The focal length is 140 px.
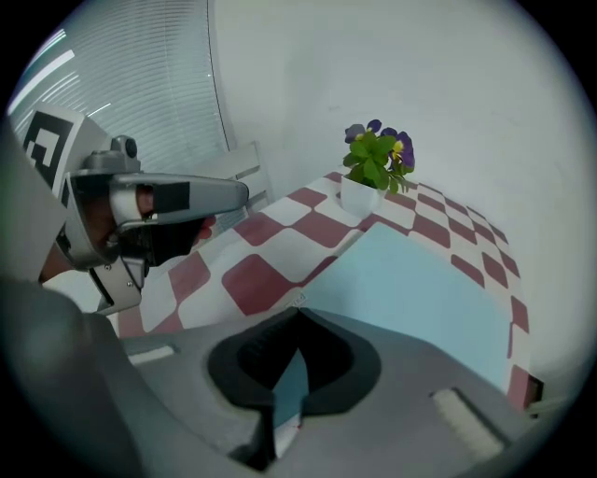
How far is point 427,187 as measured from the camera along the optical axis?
13.67 inches

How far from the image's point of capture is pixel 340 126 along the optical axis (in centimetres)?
43.7

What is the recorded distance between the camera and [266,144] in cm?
57.6

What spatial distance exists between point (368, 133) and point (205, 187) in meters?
0.20

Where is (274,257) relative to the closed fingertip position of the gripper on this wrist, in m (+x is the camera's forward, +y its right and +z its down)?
(0.086, -0.029, -0.030)

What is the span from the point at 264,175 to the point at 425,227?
67.4 cm

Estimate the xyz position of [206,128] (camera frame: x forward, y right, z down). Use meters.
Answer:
(0.385, -0.353, -0.422)

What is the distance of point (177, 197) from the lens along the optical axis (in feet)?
0.24

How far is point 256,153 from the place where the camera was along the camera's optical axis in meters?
0.56

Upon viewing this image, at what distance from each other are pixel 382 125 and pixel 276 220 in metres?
0.47

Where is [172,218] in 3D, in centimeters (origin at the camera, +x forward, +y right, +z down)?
(7.6, -8.8, -1.5)

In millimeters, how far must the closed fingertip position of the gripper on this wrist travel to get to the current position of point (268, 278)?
71

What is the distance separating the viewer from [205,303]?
0.15 meters

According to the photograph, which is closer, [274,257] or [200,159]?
[274,257]

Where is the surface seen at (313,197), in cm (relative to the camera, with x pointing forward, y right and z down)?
(30.1, 2.9, -9.6)

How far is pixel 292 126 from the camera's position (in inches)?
22.01

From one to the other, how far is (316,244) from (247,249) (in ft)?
0.34

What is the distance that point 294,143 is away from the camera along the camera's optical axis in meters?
0.61

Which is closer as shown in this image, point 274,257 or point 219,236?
point 274,257

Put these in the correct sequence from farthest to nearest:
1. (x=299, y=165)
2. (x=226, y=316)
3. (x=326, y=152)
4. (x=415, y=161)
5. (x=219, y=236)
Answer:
1. (x=299, y=165)
2. (x=326, y=152)
3. (x=415, y=161)
4. (x=219, y=236)
5. (x=226, y=316)

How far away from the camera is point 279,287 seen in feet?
0.53

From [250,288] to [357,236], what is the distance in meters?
0.17

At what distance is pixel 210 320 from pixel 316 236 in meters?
0.18

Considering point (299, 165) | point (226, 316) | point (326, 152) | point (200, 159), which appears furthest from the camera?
point (299, 165)

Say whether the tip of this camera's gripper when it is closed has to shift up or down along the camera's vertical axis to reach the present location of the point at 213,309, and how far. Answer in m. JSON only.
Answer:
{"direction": "down", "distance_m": 0.028}

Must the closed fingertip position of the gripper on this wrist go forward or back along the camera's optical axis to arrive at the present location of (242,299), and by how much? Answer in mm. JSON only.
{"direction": "forward", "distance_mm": 44}

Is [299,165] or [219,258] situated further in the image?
[299,165]
